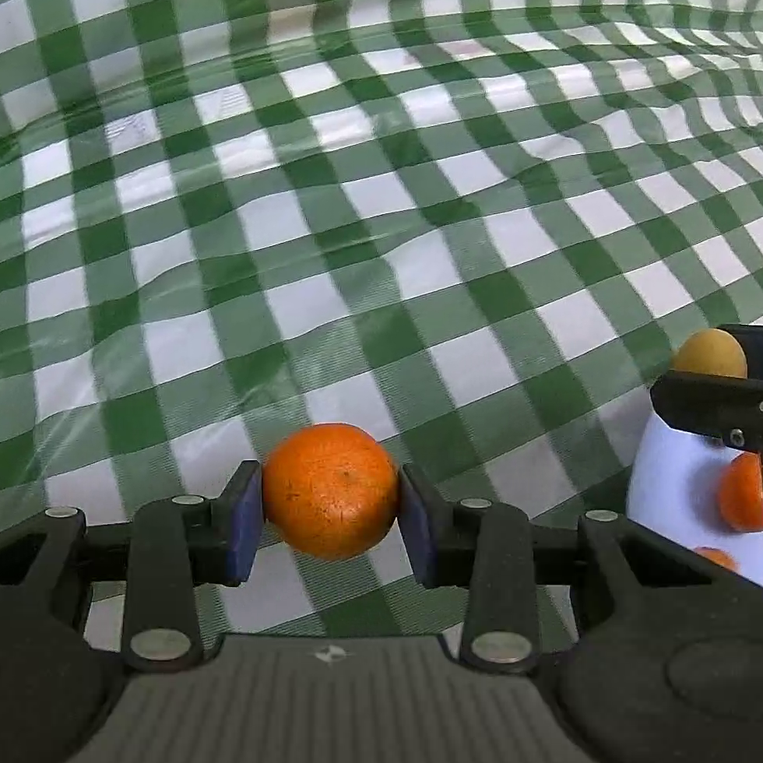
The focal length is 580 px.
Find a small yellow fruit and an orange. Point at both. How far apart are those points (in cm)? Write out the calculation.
Small yellow fruit: at (711, 352), depth ~ 14.8 cm
Orange: at (331, 485), depth ~ 13.5 cm
Difference in the image plane ~ 11.8 cm
Depth difference = 14.8 - 13.5 = 1.3 cm
Distance = sqrt(difference in the image plane**2 + depth difference**2) = sqrt(11.8**2 + 1.3**2) = 11.9 cm
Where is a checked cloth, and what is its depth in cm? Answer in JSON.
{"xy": [179, 141], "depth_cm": 33.6}
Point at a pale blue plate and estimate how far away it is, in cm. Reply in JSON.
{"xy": [676, 471], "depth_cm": 22.1}
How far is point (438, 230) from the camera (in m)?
0.293
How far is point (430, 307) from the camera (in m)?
0.273
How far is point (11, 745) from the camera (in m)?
0.038
